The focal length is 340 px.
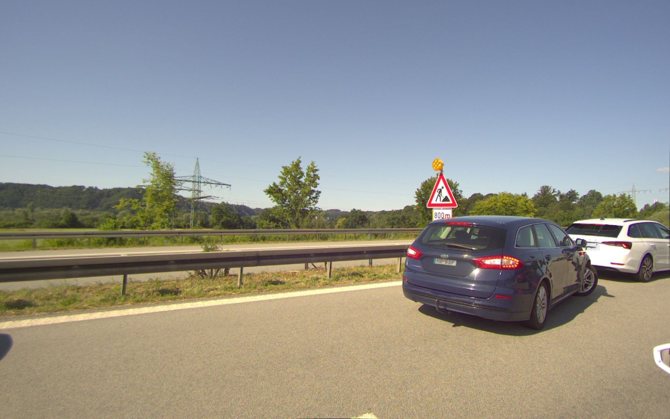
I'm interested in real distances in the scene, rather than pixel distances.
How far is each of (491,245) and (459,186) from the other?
39592 millimetres

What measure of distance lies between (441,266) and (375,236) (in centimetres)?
1912

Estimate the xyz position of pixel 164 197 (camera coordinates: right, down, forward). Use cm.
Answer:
(-1078, -85, 2144)

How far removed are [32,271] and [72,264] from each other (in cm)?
46

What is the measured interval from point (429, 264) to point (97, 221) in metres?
20.1

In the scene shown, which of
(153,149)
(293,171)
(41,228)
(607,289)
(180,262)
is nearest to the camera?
(180,262)

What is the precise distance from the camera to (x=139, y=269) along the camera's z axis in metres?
5.62

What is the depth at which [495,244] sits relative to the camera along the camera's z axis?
13.8 feet

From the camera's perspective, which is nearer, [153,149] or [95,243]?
[95,243]

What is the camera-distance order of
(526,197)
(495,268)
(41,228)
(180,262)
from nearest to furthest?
1. (495,268)
2. (180,262)
3. (41,228)
4. (526,197)

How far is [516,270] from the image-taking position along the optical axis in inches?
165

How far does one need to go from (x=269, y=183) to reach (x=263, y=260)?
845 inches

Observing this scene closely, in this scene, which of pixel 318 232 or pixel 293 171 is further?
pixel 293 171

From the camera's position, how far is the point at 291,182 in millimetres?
27372

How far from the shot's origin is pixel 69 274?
204 inches

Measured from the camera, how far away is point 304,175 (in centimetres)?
2786

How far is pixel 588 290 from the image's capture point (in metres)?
6.74

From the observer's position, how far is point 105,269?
5411mm

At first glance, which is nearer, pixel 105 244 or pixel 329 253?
pixel 329 253

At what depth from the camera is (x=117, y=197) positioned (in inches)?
806

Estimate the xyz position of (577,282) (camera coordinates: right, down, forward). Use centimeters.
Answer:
(463, 130, 664)

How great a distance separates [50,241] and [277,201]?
51.7 feet

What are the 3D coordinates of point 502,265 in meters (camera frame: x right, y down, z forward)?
(1.99, 0.62, 4.16)
